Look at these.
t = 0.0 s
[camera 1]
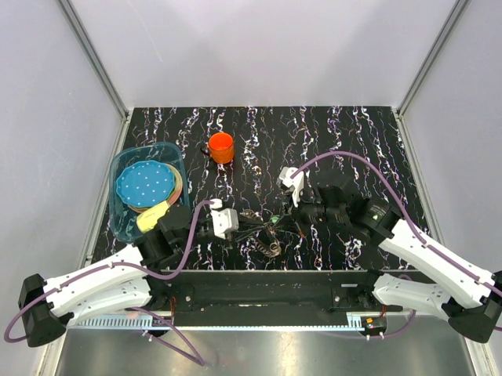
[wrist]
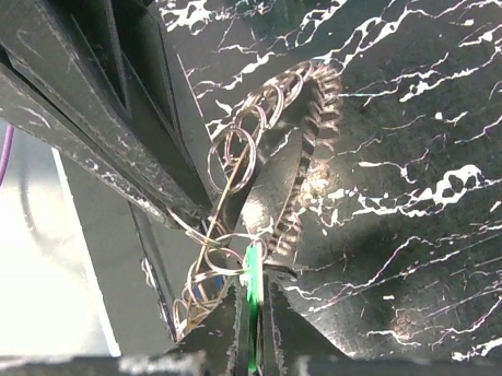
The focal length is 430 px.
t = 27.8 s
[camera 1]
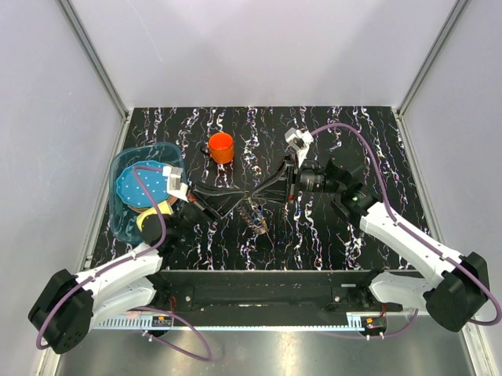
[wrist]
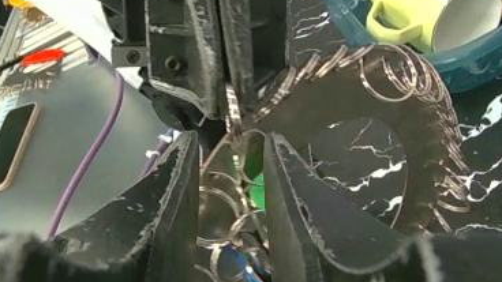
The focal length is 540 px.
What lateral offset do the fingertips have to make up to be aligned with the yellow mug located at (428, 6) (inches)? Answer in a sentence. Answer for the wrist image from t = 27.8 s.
I need to move sideways to line up with the yellow mug located at (428, 6), and the move is 6.8 in right.
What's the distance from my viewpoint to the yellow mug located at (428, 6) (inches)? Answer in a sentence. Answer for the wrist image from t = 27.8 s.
The scene depth at the yellow mug located at (428, 6) is 18.6 in.
